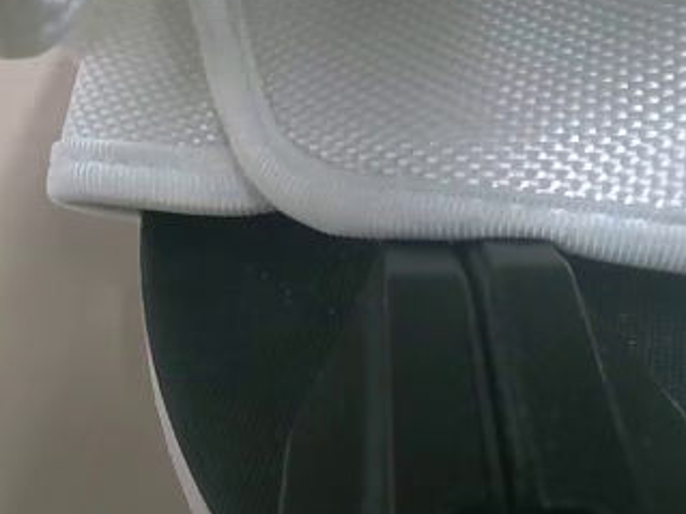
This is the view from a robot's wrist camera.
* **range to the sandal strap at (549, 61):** 3.6 in
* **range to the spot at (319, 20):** 3.8 in
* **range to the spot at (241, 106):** 3.7 in
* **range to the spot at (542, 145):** 3.4 in
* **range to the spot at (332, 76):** 3.7 in
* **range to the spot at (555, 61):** 3.6 in
